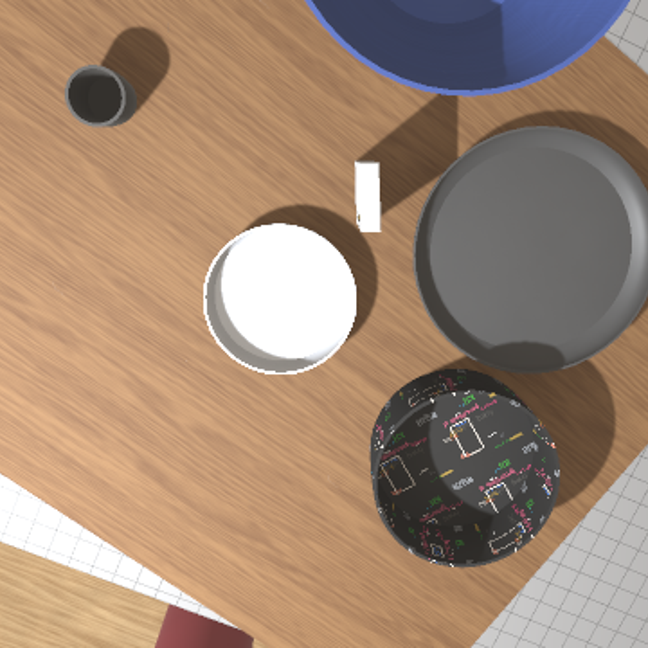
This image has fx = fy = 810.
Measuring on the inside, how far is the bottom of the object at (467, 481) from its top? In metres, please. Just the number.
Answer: 0.05
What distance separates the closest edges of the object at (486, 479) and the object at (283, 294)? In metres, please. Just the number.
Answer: 0.05
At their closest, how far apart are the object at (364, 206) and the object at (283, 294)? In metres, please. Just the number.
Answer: 0.02
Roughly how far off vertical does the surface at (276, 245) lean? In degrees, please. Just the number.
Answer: 90
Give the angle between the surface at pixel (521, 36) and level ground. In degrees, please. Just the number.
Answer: 58
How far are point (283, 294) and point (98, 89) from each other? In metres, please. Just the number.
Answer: 0.16
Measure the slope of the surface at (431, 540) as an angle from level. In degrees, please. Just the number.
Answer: 89
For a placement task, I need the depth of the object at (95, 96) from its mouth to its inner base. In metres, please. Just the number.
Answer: 0.03
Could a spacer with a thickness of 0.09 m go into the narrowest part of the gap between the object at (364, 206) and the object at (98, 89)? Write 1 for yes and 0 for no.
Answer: 1
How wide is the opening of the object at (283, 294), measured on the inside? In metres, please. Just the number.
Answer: 0.09
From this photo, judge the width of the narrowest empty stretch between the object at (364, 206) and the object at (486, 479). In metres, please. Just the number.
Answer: 0.10
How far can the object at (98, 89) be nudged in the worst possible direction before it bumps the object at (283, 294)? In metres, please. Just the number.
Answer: 0.09
